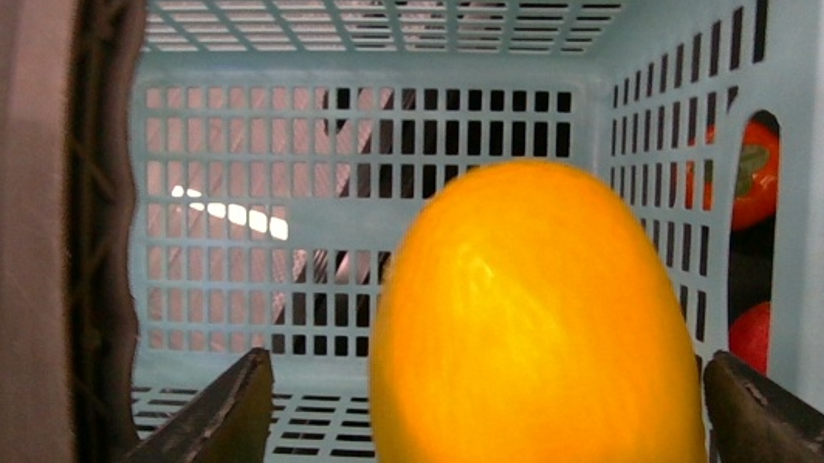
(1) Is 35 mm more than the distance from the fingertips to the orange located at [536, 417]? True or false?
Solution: true
